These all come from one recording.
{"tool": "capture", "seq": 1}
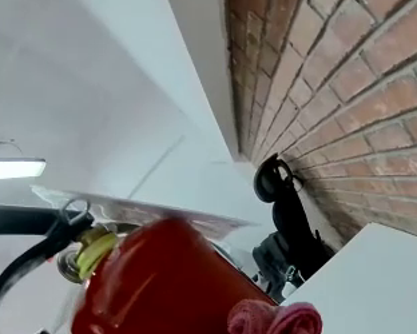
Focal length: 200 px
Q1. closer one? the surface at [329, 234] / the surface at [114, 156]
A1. surface at [329, 234]

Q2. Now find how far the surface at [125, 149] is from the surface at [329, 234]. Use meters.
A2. 2.65

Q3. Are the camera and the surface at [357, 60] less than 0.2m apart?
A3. no

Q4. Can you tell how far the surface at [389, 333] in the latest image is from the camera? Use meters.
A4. 0.18

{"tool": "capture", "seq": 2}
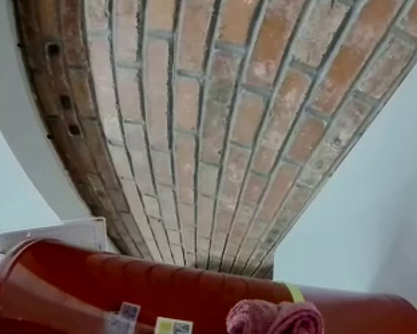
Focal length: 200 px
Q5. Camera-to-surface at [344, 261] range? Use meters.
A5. 0.26

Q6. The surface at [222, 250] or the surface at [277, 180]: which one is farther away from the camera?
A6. surface at [222, 250]

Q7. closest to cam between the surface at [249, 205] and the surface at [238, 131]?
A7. surface at [238, 131]

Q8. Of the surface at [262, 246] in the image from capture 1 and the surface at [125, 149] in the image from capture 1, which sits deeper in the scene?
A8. surface at [125, 149] in the image from capture 1

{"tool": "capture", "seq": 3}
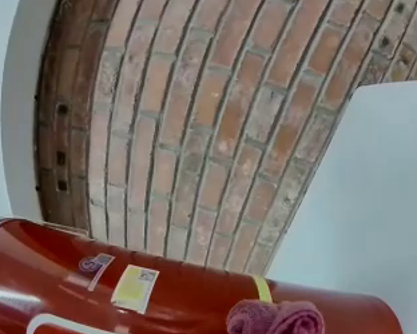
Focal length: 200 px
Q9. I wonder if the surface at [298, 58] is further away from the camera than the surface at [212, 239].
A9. no

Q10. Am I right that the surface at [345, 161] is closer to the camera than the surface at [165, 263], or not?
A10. no

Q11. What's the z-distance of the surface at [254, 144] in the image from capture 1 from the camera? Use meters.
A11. 1.49

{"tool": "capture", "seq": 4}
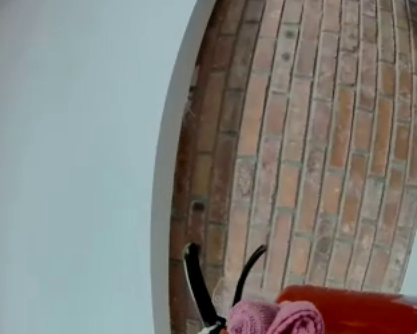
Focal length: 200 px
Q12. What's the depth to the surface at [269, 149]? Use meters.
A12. 0.53

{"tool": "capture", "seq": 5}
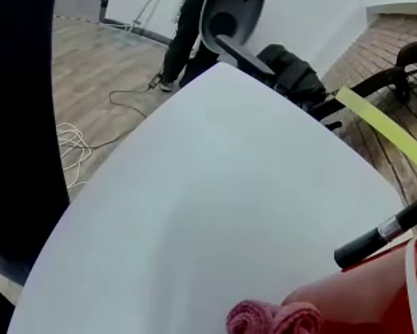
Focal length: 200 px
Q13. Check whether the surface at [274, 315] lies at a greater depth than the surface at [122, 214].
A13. no

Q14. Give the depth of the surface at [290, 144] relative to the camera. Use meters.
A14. 0.33

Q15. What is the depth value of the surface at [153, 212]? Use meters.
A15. 0.17

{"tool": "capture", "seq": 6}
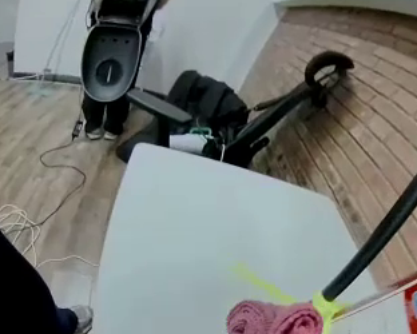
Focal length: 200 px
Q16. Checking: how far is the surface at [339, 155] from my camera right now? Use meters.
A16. 0.65

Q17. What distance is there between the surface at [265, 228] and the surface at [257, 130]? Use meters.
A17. 0.41

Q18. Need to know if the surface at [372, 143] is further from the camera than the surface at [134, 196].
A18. yes

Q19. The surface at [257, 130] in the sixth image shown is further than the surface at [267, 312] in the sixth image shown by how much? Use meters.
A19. 0.63

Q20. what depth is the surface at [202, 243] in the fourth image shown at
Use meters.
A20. 0.54

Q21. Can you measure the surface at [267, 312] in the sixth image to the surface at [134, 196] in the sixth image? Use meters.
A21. 0.33

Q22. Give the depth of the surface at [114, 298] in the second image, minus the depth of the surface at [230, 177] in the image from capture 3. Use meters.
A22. -0.36

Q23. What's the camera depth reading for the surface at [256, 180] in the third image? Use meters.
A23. 0.47

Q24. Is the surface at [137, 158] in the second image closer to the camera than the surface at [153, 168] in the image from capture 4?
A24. no

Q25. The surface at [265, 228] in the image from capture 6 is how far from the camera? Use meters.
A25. 0.39

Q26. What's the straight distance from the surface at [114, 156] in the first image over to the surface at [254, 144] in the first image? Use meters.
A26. 2.09

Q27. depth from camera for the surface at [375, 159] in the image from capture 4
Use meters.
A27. 0.43

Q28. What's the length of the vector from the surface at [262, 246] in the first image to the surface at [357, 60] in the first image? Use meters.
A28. 1.30

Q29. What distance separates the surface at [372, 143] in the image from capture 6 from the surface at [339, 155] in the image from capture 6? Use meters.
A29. 0.14

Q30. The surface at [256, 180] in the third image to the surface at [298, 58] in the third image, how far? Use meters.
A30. 0.28

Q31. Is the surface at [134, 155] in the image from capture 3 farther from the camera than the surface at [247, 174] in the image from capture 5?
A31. yes

